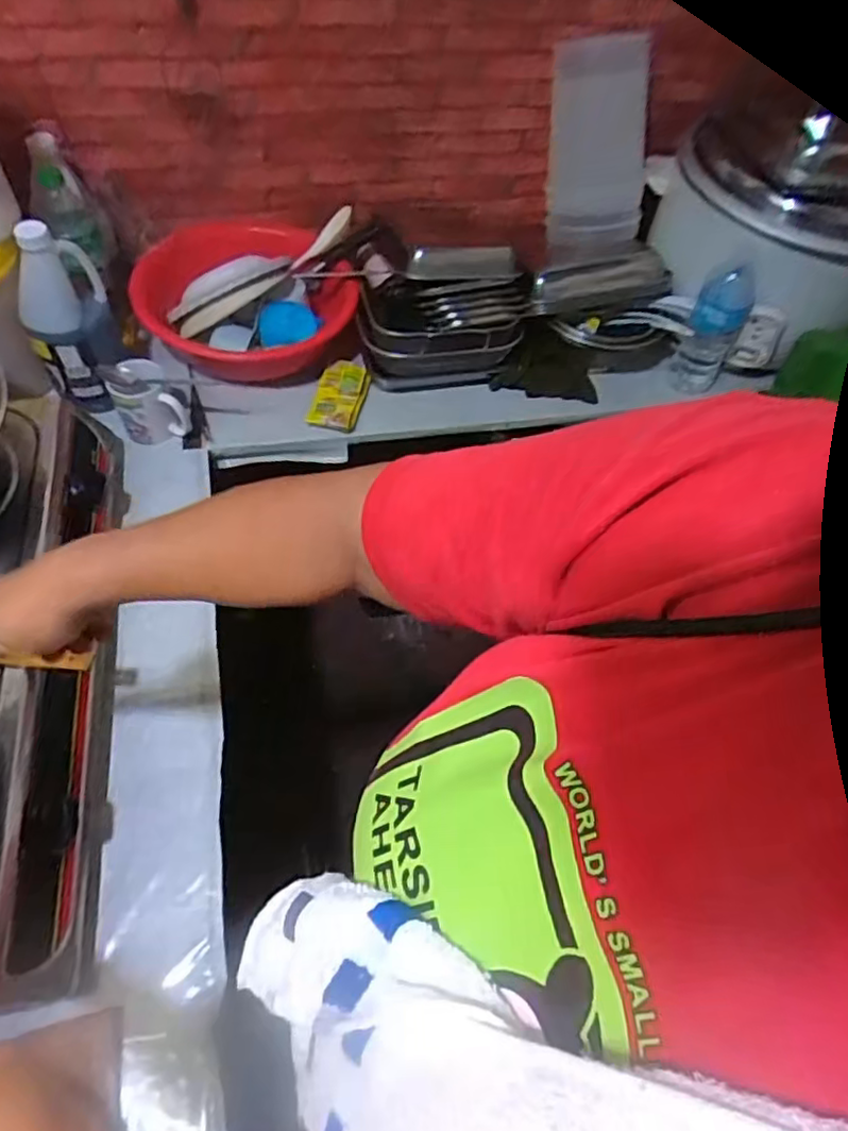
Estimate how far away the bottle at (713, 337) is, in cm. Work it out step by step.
Edges: (741, 264), (686, 392)
Real span ≈ 23.9 cm
Span in the image = sqrt((741 - 686)^2 + (392 - 264)^2) = 139 px
Focal length ≈ 650 px
Depth = focal length * real span / span in the image = 650 * 23.9 / 139 = 111.8 cm
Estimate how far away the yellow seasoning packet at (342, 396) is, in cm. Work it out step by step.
Edges: (355, 359), (332, 430)
Real span ≈ 12.3 cm
Span in the image = sqrt((355 - 332)^2 + (430 - 359)^2) = 75 px
Depth = focal length * real span / span in the image = 650 * 12.3 / 75 = 106.6 cm
